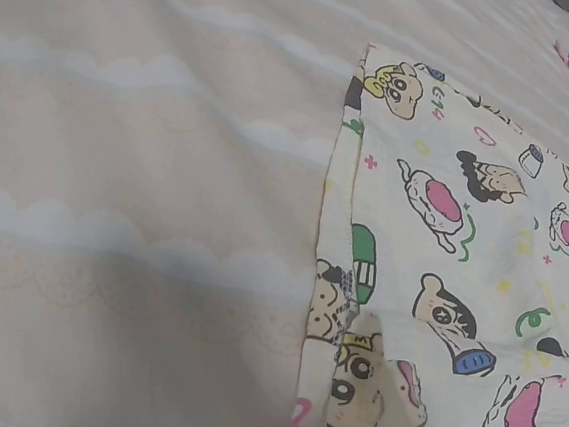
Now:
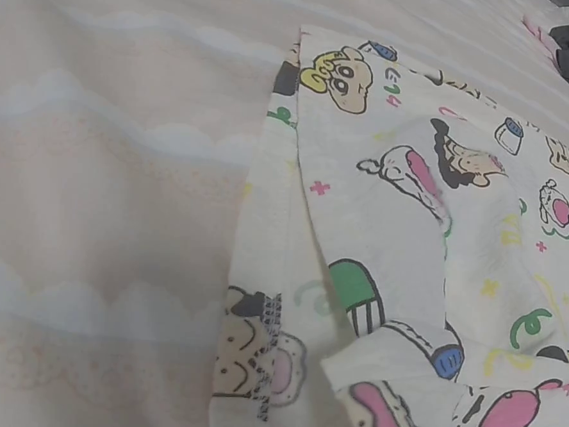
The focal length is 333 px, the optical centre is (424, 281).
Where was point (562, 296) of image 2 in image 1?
[559, 303]
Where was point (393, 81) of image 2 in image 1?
[438, 98]
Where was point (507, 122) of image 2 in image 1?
[530, 148]
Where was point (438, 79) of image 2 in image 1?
[476, 102]
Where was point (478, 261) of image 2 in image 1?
[496, 265]
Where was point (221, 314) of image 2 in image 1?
[309, 279]
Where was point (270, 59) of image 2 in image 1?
[342, 73]
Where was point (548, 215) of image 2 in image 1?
[556, 233]
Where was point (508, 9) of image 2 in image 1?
[542, 32]
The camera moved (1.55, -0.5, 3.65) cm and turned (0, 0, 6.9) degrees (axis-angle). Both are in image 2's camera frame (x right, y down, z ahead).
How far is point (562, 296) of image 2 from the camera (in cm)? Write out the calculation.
Same point in image 1: (559, 303)
Lens distortion: small
Without the rotation = (559, 303) rotated by (0, 0, -6.9) degrees = (561, 287)
Parallax in y = 287 - 296 = -9 px, too small to triangulate
Depth by eye ≈ 19.5 cm
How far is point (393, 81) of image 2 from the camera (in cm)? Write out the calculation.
Same point in image 1: (438, 98)
Lens distortion: too large to triangulate
Depth by eye ≈ 18.6 cm
